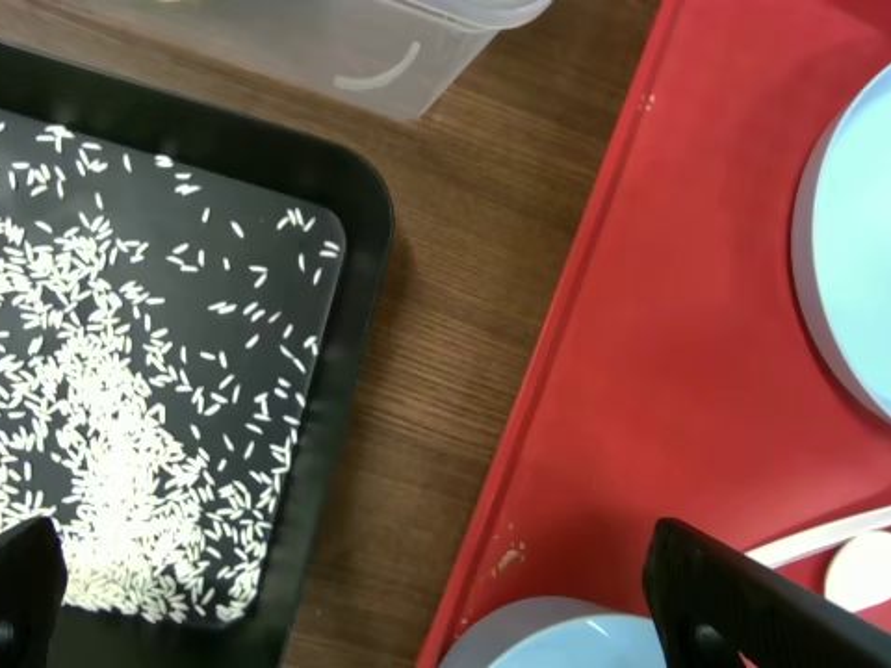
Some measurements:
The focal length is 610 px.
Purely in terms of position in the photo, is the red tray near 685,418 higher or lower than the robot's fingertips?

higher

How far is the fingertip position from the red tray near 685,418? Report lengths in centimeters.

roughly 21.1 centimeters

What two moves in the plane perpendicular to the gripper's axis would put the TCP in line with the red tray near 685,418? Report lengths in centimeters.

right by 13.9 centimeters, then down by 7.1 centimeters

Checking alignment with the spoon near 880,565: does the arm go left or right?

right

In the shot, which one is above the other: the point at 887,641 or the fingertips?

the fingertips

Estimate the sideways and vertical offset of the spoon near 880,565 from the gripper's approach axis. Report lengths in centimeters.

right by 22.5 centimeters, then down by 12.9 centimeters

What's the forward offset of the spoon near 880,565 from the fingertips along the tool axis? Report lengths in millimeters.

roughly 117 millimeters

